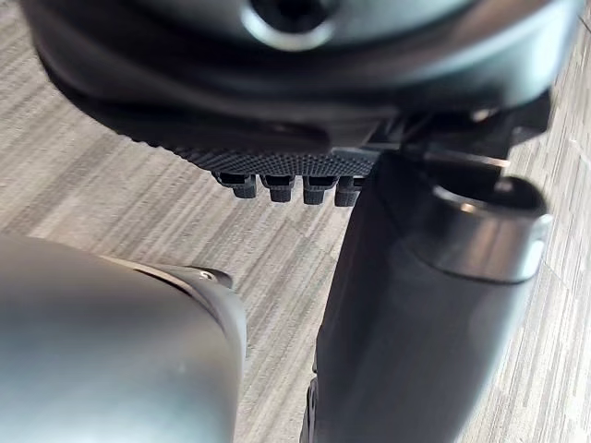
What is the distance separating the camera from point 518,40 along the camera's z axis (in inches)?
1.38

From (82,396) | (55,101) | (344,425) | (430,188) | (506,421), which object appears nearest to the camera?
(430,188)

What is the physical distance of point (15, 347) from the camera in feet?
0.412

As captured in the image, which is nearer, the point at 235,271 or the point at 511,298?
the point at 511,298

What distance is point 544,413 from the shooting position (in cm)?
96.8

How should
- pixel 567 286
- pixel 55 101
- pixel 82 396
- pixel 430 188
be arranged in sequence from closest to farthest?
1. pixel 430 188
2. pixel 82 396
3. pixel 55 101
4. pixel 567 286

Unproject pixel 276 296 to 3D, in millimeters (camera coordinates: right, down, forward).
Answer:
(-68, 138, 615)

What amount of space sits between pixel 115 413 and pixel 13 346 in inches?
2.42

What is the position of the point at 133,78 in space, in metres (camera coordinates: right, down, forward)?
(-0.028, -0.025, 0.044)

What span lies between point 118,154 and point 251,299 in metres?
0.383

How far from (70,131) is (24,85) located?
10.9cm

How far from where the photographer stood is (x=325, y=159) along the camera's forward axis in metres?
0.066

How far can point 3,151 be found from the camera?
1.484 feet

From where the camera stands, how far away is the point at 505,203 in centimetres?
4.3

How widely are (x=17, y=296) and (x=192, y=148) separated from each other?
0.515ft

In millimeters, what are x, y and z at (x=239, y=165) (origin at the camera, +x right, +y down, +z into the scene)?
(-21, -21, 84)

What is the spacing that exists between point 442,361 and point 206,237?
56.8cm

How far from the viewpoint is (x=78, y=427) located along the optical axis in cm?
13.1

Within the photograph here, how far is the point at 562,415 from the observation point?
101.1 cm

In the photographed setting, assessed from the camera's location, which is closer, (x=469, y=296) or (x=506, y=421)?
(x=469, y=296)

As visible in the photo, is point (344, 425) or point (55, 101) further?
point (55, 101)

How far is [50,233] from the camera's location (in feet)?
1.536

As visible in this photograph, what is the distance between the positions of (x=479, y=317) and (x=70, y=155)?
65.4 centimetres
